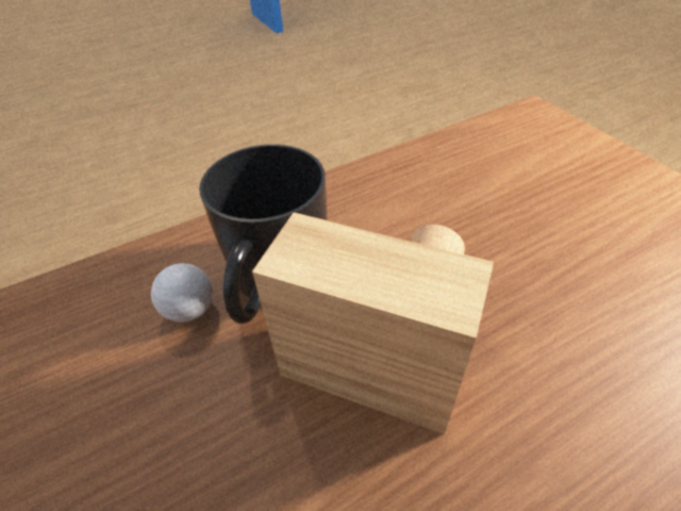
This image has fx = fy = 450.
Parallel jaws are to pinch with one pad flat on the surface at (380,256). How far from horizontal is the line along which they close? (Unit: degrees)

90°

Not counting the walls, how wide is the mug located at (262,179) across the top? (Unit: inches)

3.2 inches

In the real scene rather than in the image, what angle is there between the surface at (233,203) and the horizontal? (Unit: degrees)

87°

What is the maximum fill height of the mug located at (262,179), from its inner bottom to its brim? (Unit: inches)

3.4 inches

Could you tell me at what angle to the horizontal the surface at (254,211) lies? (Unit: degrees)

86°

